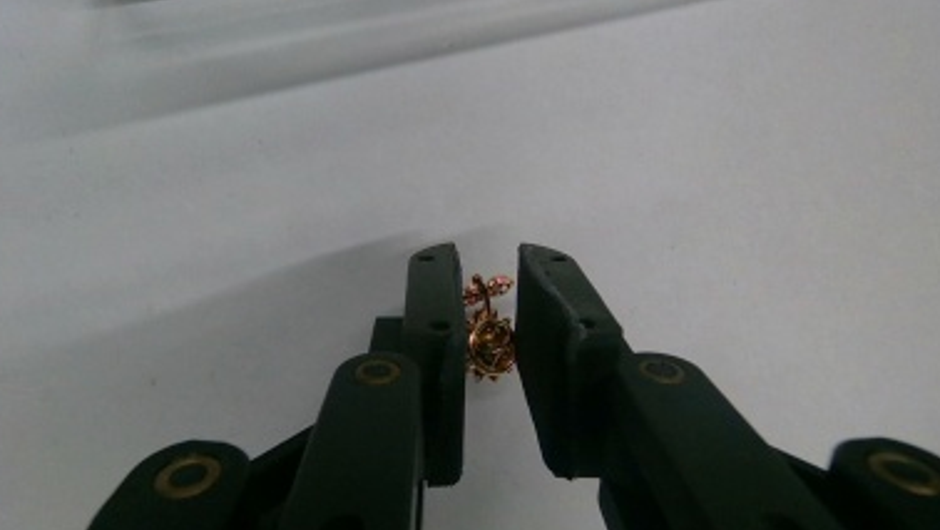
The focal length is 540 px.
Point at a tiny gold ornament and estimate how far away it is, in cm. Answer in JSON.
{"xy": [488, 327], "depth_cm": 10.6}
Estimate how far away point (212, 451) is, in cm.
6.2
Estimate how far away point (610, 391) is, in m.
0.078
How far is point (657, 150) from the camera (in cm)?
14.1
